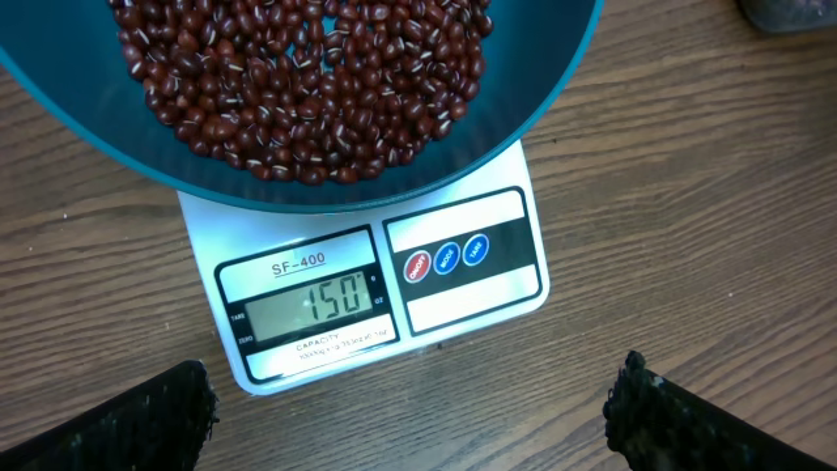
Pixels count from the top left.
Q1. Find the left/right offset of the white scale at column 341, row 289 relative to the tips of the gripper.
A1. 0.034 meters left, approximately.

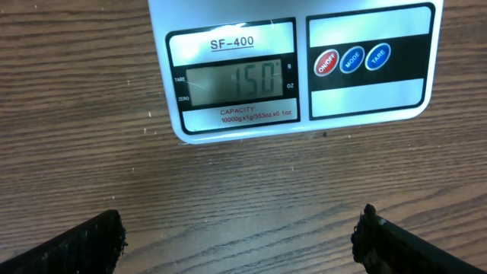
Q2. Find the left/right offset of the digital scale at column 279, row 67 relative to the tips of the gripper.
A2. 0.020 meters right, approximately.

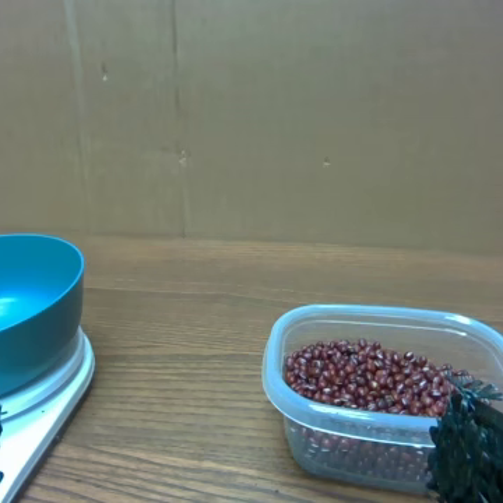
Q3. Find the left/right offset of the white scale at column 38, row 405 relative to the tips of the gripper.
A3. 0.133 meters left, approximately.

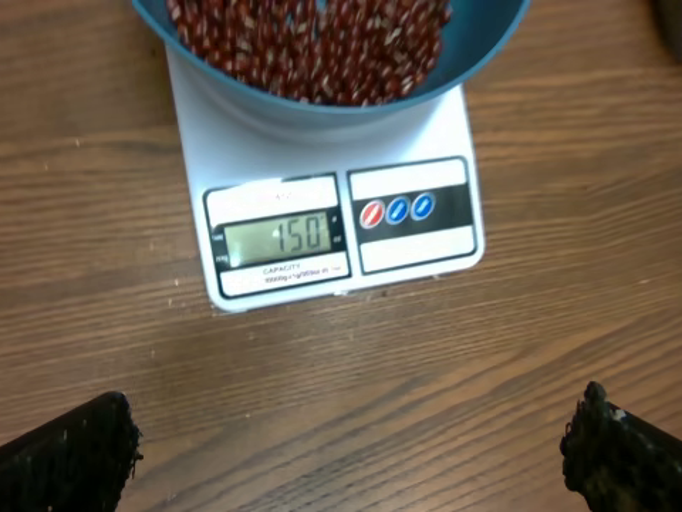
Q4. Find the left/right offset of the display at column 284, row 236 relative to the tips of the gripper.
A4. 0.039 meters left, approximately.

